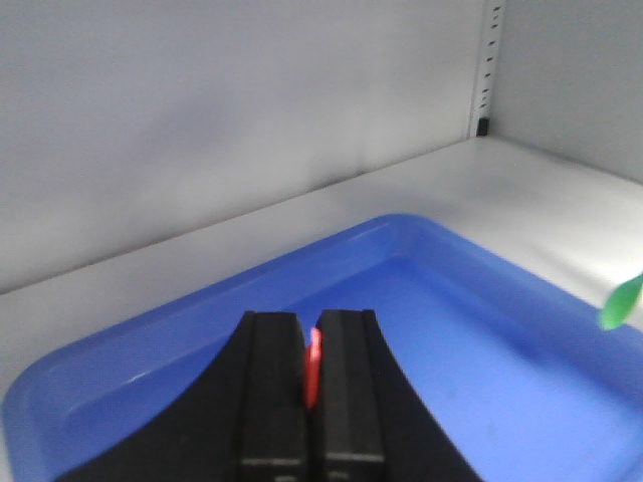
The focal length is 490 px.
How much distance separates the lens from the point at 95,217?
0.429 metres

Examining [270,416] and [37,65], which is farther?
[37,65]

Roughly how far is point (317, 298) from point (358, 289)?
0.109 feet

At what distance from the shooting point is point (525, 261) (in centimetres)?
42.0

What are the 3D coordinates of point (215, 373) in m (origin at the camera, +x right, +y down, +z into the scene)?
(-0.017, 0.027, 0.087)

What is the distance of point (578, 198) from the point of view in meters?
0.513

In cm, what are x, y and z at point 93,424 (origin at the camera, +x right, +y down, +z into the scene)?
(-12.4, 11.7, 28.5)

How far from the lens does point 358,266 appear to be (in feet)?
1.327

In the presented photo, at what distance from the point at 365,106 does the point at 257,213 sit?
0.173m

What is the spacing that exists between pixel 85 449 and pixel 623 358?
0.311 metres

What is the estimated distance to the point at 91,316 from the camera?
14.73 inches

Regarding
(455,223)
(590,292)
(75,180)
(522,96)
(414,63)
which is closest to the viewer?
(590,292)

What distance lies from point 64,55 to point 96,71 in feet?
0.080

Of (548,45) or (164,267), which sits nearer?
(164,267)

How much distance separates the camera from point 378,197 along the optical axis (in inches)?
20.83

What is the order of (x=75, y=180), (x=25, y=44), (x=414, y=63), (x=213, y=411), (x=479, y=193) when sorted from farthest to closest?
(x=414, y=63), (x=479, y=193), (x=75, y=180), (x=25, y=44), (x=213, y=411)

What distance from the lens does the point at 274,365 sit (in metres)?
0.094

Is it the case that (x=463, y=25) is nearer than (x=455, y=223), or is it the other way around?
(x=455, y=223)

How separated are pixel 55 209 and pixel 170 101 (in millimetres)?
130

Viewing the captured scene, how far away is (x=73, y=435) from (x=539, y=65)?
1.932 feet

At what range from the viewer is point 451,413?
0.937 feet

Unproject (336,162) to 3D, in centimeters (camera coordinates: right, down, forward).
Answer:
(2.9, -6.5, 56.0)

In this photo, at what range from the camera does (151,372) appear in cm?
31.7
